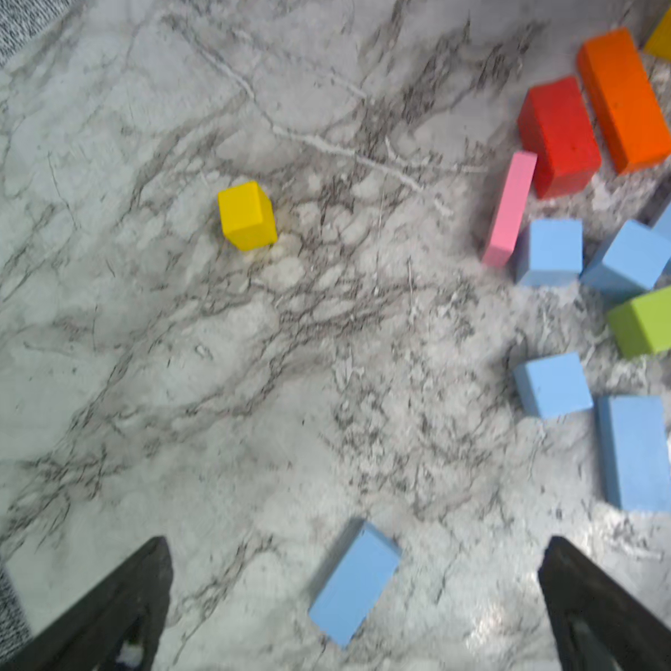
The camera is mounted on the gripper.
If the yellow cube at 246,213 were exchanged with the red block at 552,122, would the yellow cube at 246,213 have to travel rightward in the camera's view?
yes
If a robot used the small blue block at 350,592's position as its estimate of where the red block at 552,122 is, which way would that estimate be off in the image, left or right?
left
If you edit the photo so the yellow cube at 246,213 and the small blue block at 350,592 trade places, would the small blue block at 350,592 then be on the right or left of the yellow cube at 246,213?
left
